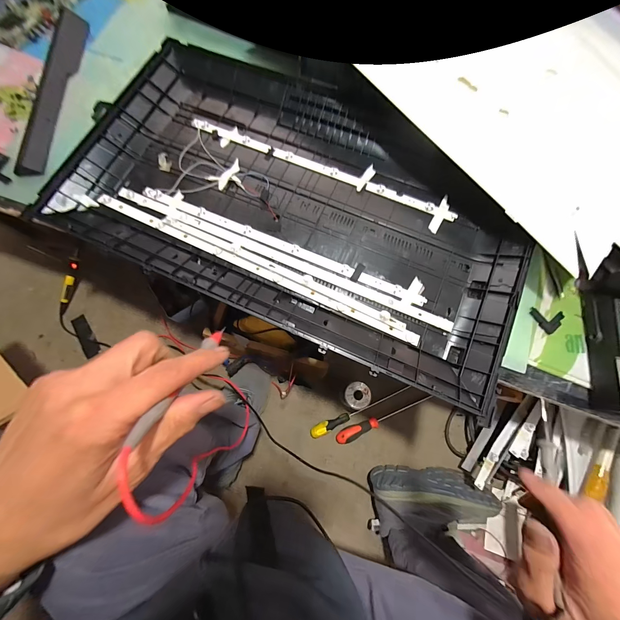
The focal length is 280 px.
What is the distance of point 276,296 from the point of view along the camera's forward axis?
1.362 feet

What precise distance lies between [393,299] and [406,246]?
0.304ft

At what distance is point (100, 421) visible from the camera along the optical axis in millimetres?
141

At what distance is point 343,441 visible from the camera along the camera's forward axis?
634mm

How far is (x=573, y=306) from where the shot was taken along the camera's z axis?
1.480 ft

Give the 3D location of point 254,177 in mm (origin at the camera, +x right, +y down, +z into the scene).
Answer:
(-96, -228, 481)

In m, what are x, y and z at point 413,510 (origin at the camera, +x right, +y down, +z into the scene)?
(0.208, 0.402, 0.558)

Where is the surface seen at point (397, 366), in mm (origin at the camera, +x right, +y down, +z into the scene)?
(117, 75, 375)

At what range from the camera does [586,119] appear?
18.35 inches

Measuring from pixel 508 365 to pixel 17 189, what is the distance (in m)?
0.86

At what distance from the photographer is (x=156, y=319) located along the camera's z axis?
71.0 centimetres

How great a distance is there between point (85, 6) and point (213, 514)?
99.4 cm

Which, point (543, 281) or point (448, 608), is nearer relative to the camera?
point (448, 608)

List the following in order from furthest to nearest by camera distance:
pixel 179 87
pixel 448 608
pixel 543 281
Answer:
pixel 179 87 → pixel 543 281 → pixel 448 608

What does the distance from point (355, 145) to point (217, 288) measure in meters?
0.35

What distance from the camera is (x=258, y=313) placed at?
389 mm

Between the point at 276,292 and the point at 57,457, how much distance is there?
31.0 centimetres

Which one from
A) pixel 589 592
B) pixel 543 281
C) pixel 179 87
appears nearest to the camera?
pixel 589 592

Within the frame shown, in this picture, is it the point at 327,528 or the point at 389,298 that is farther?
the point at 327,528

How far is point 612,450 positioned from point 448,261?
0.51 metres

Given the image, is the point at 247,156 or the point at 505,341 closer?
the point at 505,341

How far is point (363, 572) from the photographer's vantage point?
405mm

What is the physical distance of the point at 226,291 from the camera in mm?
401
